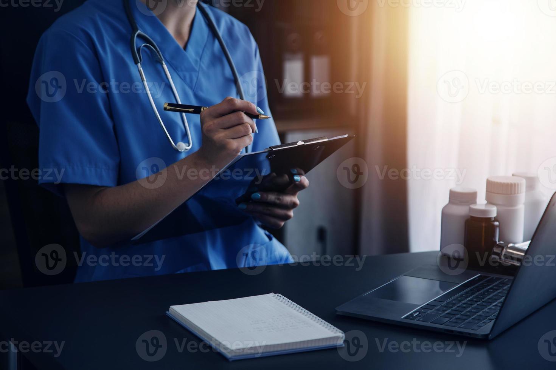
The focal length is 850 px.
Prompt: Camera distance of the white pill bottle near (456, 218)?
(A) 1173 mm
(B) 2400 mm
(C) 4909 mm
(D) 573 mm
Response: A

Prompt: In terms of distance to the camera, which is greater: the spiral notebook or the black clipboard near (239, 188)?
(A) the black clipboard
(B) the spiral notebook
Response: A

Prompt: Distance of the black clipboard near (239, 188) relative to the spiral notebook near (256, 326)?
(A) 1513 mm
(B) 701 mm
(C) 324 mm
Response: C

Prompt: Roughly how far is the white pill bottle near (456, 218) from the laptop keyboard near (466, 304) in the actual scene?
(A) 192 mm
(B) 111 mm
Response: A

